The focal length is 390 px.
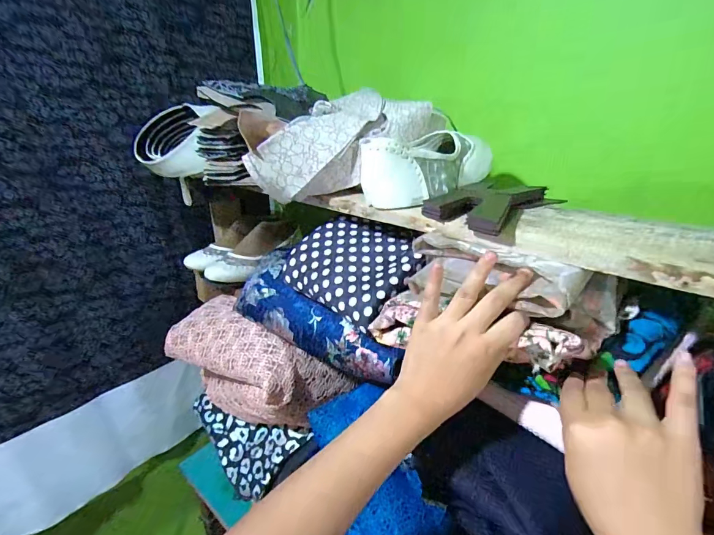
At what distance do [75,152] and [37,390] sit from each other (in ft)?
1.505

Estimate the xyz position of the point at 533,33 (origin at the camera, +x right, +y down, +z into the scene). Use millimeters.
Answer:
(351, -465, 768)

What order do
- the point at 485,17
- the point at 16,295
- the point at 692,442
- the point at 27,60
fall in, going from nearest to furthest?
the point at 692,442
the point at 27,60
the point at 16,295
the point at 485,17

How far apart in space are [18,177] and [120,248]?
198mm

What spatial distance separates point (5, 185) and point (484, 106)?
2.694 ft

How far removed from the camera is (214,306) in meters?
0.701

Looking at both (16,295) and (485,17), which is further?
(485,17)

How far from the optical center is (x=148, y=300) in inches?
33.10

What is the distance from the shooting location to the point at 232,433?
2.258ft

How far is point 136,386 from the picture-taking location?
33.94 inches

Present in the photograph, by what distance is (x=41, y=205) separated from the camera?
2.142ft

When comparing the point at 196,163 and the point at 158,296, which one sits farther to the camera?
the point at 158,296

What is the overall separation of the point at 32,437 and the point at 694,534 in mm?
1002

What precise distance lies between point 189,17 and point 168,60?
95 millimetres

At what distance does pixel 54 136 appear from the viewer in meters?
0.654

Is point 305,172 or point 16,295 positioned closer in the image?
point 305,172

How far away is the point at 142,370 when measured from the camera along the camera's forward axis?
34.28 inches

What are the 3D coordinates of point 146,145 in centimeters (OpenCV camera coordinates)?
(-33.9, -19.6, 62.3)

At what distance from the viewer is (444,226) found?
42.4 cm

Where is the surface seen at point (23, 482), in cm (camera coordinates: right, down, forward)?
(-66.7, 43.1, 77.4)

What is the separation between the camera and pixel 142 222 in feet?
2.591

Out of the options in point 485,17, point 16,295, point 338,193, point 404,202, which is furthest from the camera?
point 485,17
